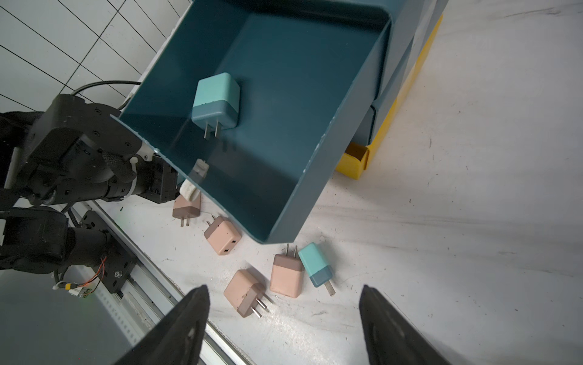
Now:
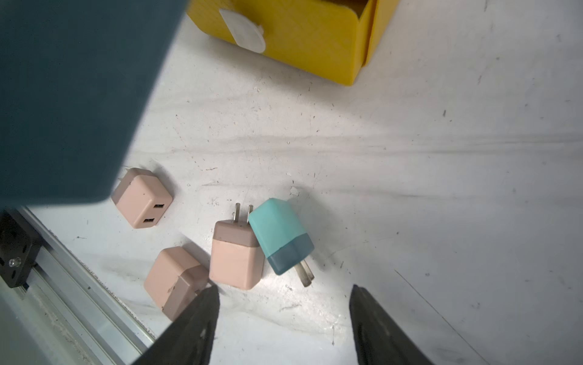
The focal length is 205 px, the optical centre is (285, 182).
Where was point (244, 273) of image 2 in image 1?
[293, 287]
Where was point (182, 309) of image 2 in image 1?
[249, 309]
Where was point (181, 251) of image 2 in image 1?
[247, 272]
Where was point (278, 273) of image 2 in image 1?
[316, 286]
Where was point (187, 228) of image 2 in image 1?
[249, 258]
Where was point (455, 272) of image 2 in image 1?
[418, 294]
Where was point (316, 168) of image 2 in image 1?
[336, 225]
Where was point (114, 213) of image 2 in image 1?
[198, 244]
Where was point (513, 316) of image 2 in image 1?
[450, 322]
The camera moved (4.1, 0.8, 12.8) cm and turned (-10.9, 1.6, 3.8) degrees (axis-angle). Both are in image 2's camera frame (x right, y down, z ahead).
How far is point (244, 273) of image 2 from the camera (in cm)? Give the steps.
Match in image 1: (293, 287)
Lens distortion: small, but non-square pixels can throw off triangulation
Depth by eye ≈ 16.0 cm
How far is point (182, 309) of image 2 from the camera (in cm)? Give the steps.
Match in image 1: (249, 309)
Lens distortion: small, but non-square pixels can throw off triangulation
Depth by eye ≈ 17.5 cm
